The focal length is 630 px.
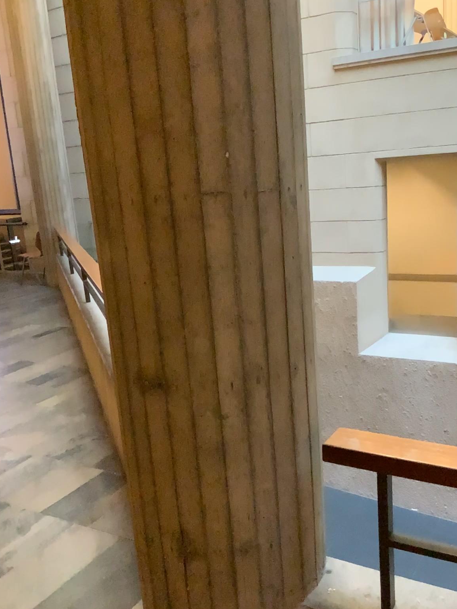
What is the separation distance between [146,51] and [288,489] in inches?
41.6

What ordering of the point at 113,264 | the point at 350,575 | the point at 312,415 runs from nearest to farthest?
1. the point at 113,264
2. the point at 312,415
3. the point at 350,575

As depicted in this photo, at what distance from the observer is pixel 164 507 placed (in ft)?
5.09

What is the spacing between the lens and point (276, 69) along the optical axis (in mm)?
1375

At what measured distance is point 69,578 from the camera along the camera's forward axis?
100 inches

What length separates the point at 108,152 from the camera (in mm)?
1410

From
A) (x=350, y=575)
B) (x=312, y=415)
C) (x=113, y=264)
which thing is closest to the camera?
(x=113, y=264)

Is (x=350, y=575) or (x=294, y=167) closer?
(x=294, y=167)

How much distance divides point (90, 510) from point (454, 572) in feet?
6.37

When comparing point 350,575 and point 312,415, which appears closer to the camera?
point 312,415

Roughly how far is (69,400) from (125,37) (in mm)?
3603

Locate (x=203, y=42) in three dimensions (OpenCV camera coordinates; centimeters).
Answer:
(-5, -53, 127)

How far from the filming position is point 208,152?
1.32 metres

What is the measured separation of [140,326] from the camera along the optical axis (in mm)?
1446

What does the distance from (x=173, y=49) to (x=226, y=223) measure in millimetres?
367

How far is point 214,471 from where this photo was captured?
148 cm

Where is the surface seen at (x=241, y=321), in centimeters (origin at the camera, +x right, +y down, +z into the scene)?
(3, 4, 142)

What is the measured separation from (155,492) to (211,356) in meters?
0.40

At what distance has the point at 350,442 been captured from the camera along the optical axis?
1.50m

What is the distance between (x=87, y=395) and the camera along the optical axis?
4595mm

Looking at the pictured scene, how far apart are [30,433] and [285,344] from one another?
119 inches

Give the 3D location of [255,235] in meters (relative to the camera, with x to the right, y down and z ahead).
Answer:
(0.06, -0.15, 1.39)
